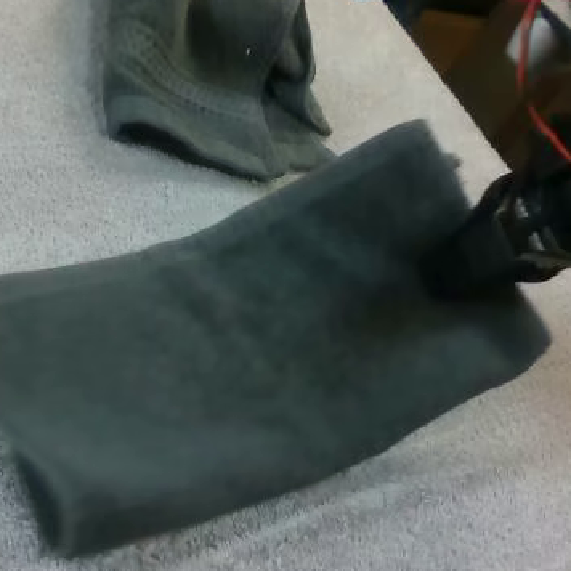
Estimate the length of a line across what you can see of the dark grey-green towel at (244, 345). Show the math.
Real size ~ 14.8 cm
Edges: (205, 230), (294, 488)
Size in pixels = sqrt((294 - 205)**2 + (488 - 230)**2) = 273 px
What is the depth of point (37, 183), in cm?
51.3
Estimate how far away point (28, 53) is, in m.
0.563
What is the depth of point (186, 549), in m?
0.436
